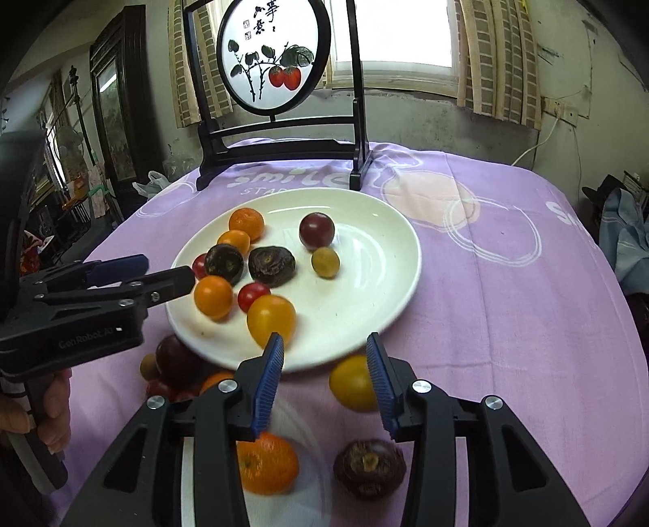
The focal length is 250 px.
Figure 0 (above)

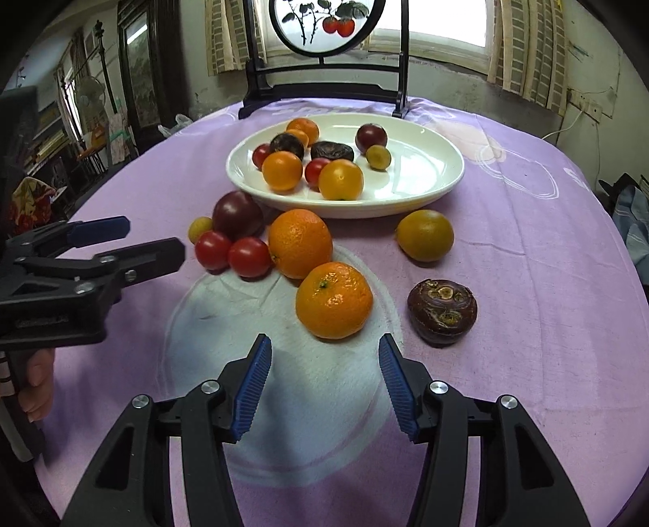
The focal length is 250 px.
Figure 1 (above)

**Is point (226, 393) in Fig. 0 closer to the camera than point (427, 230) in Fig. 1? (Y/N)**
Y.

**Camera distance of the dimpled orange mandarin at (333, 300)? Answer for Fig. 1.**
About 124 millimeters.

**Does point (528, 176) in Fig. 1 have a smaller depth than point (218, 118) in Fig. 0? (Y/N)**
Y.

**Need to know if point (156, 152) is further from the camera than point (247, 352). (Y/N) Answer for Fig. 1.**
Y.

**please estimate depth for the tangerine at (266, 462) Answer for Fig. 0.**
About 108 millimeters.

